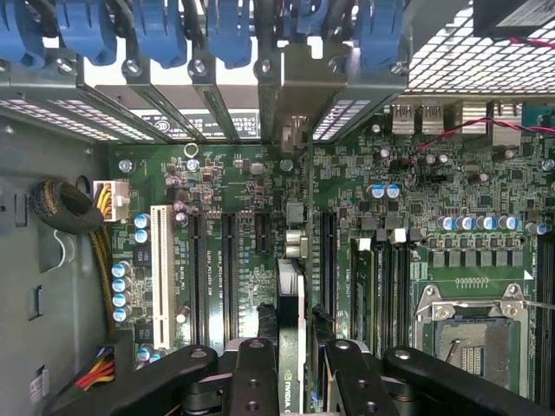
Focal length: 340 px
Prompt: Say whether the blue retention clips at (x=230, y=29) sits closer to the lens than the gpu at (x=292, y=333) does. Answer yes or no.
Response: yes

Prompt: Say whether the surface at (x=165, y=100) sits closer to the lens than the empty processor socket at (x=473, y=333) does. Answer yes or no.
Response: yes

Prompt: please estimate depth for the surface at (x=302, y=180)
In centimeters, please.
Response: ~21.5 cm

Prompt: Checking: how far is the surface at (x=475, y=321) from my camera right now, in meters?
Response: ~0.220 m

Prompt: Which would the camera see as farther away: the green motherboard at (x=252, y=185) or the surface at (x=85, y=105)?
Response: the green motherboard at (x=252, y=185)

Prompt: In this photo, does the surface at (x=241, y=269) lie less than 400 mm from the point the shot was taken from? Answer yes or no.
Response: yes

